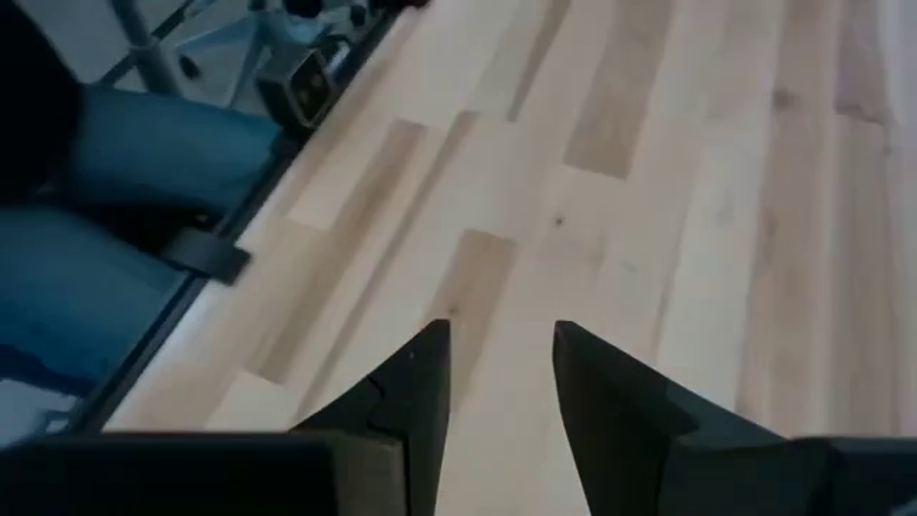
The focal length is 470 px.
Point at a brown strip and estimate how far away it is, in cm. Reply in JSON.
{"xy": [606, 135], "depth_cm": 34.6}
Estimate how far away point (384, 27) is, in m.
0.419
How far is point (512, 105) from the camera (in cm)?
36.5
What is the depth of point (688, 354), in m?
0.265
